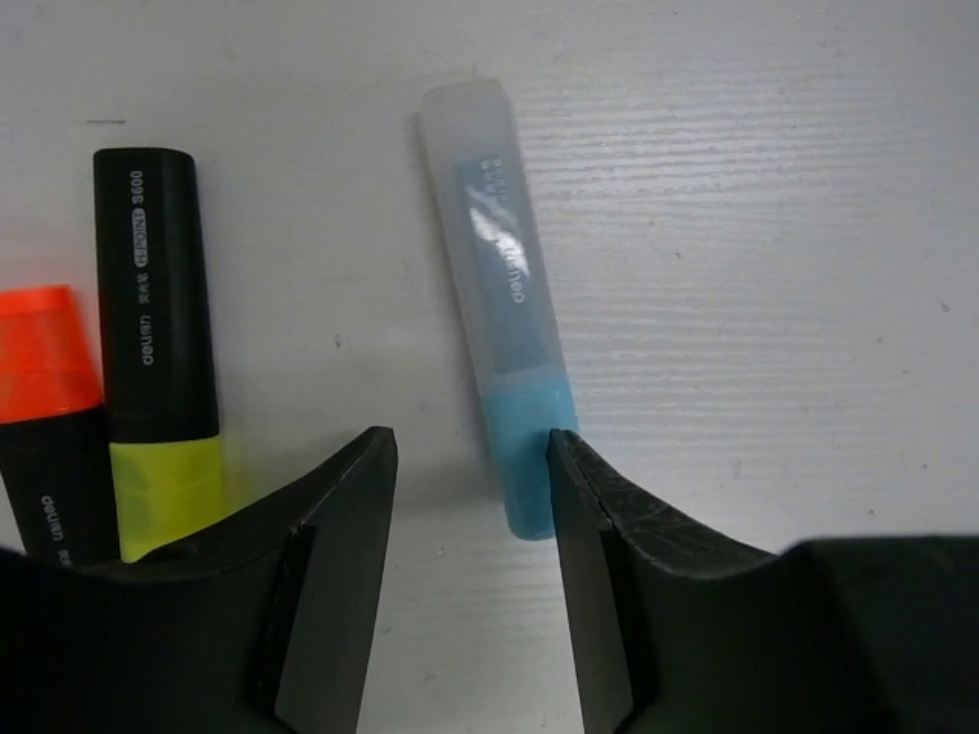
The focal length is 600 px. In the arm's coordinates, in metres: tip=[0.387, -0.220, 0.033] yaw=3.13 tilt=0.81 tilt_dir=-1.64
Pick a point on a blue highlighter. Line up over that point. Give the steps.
Blue highlighter: pixel (467, 118)
Spot straight below the gripper: (469, 428)
Error right in the image ~ 0.001 m
Error up in the image ~ 0.082 m
Image right, in the arm's axes = (cos(yaw), sin(yaw)) = (cos(3.13), sin(3.13)) = (-1.000, 0.012)
Image up, in the arm's axes = (-sin(yaw), cos(yaw)) = (-0.012, -1.000)
Move = error right * image right + error up * image up = 0.001 * (-1.000, 0.012) + 0.082 * (-0.012, -1.000) = (-0.002, -0.082) m
Goal = tip + move = (0.387, -0.220) + (-0.002, -0.082) = (0.385, -0.302) m
Distance to move = sqrt((-0.002)**2 + (-0.082)**2) = 0.082 m
Already lined up (within 0.02 m)? 0.082 >= 0.02, so no
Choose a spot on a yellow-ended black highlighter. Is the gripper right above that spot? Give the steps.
Yellow-ended black highlighter: pixel (158, 358)
Spot straight below the gripper: (469, 428)
Error right in the image ~ -0.077 m
Error up in the image ~ 0.021 m
Image right, in the arm's axes = (cos(yaw), sin(yaw)) = (cos(3.13), sin(3.13)) = (-1.000, 0.012)
Image up, in the arm's axes = (-sin(yaw), cos(yaw)) = (-0.012, -1.000)
Move = error right * image right + error up * image up = -0.077 * (-1.000, 0.012) + 0.021 * (-0.012, -1.000) = (0.077, -0.022) m
Goal = tip + move = (0.387, -0.220) + (0.077, -0.022) = (0.464, -0.242) m
Distance to move = sqrt(0.077**2 + (-0.022)**2) = 0.080 m
Lined up (within 0.02 m)? 0.080 >= 0.02, so no
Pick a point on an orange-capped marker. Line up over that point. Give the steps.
Orange-capped marker: pixel (55, 473)
Spot straight below the gripper: (469, 428)
Error right in the image ~ -0.105 m
Error up in the image ~ -0.007 m
Image right, in the arm's axes = (cos(yaw), sin(yaw)) = (cos(3.13), sin(3.13)) = (-1.000, 0.012)
Image up, in the arm's axes = (-sin(yaw), cos(yaw)) = (-0.012, -1.000)
Move = error right * image right + error up * image up = -0.105 * (-1.000, 0.012) + (-0.007) * (-0.012, -1.000) = (0.105, 0.006) m
Goal = tip + move = (0.387, -0.220) + (0.105, 0.006) = (0.492, -0.214) m
Distance to move = sqrt(0.105**2 + 0.006**2) = 0.105 m
Already lined up (within 0.02 m)? 0.105 >= 0.02, so no
